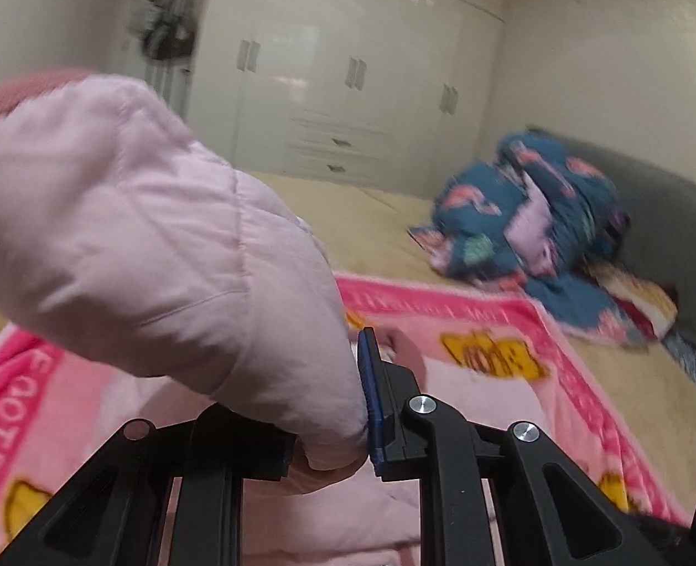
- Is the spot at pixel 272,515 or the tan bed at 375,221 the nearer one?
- The spot at pixel 272,515.
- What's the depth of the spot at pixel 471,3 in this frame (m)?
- 1.95m.
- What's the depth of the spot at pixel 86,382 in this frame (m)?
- 0.32m.
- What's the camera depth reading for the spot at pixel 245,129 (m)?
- 2.18m.
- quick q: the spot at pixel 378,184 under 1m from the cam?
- No.
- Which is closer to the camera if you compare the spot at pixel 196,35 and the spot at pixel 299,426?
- The spot at pixel 299,426.
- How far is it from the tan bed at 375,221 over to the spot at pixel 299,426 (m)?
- 1.19m.
